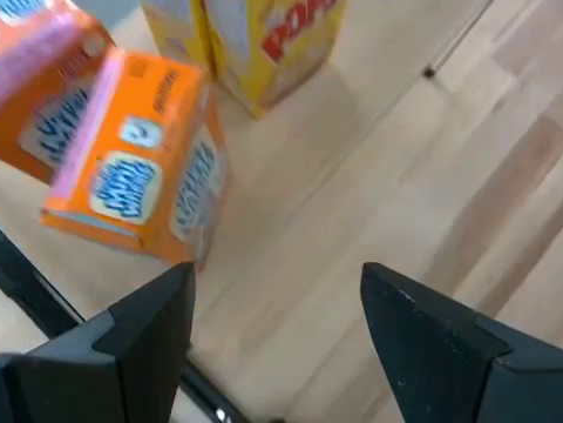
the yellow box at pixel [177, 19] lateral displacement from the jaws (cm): 5.1 to the left
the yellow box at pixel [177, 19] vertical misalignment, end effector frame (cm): 8.6 up
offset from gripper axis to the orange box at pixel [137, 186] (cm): 4.8 to the left, 2.1 up
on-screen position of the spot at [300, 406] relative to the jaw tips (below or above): below
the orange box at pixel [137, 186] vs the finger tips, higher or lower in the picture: higher
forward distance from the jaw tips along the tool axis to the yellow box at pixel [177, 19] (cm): 14.1
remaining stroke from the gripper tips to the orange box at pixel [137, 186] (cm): 2.7
